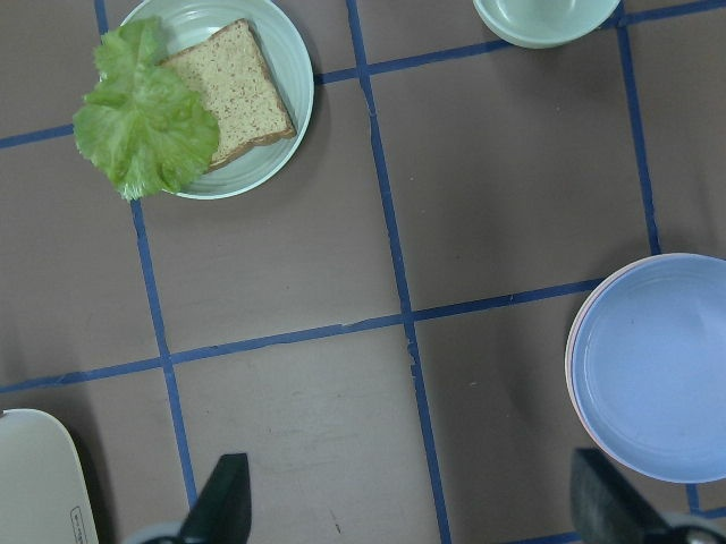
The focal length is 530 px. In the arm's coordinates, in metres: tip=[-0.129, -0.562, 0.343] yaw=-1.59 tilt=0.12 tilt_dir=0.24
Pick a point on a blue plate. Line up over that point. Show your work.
Blue plate: pixel (647, 345)
Where the gripper would land: (394, 334)
Offset right in the image ≈ 0.239 m
Offset up in the image ≈ -0.013 m
Image right, in the arm's axes = (cos(yaw), sin(yaw)) = (cos(-1.59), sin(-1.59)) = (-0.019, -1.000)
Image up, in the arm's axes = (-sin(yaw), cos(yaw)) = (1.000, -0.019)
Move = offset right · image right + offset up · image up = 0.239 · (-0.019, -1.000) + (-0.013) · (1.000, -0.019) = (-0.018, -0.239) m
Target = tip + move = (-0.129, -0.562) + (-0.018, -0.239) = (-0.147, -0.801) m
Distance to move = √((-0.018)² + (-0.239)²) = 0.240 m
Lined up to begin with (within 0.02 m)? 0.240 ≥ 0.02, so no
